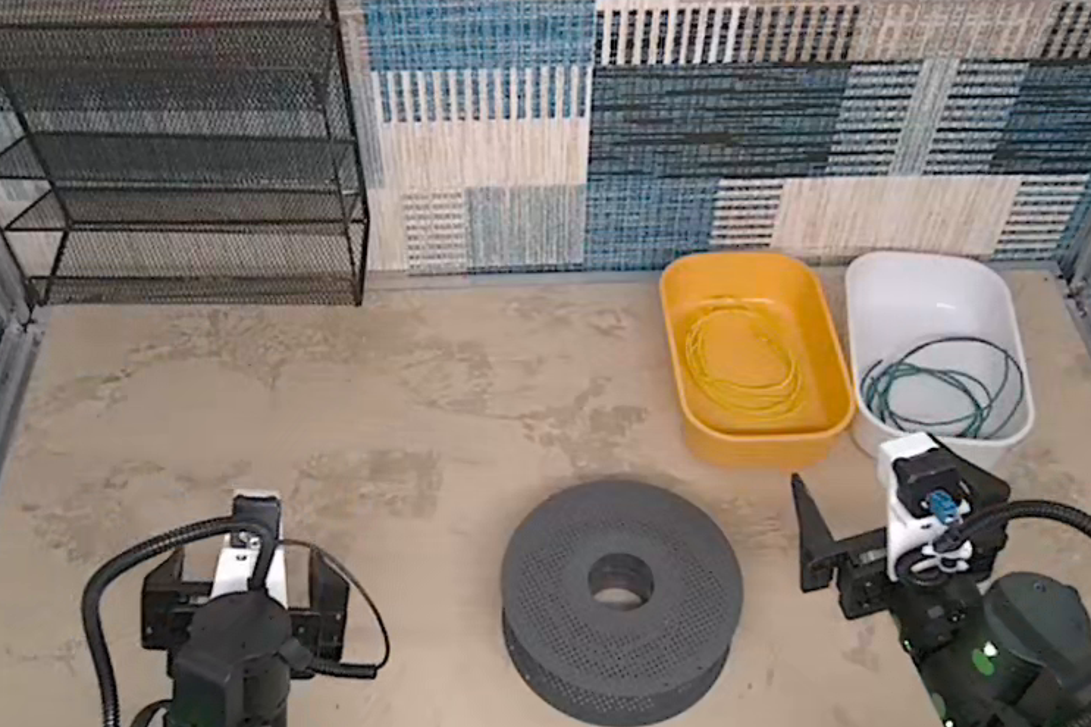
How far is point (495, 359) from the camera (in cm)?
116.6
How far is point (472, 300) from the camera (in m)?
1.24
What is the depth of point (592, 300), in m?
1.21
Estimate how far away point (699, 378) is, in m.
1.13
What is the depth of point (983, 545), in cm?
71.0
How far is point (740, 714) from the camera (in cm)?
92.0
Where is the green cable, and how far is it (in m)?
(944, 386), 1.136 m
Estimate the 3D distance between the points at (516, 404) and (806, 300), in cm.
32.3
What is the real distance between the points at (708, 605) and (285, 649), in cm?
38.8
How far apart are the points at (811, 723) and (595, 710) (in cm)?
17.7
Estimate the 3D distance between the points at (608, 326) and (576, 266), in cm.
10.5
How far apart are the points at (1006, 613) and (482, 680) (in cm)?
45.6
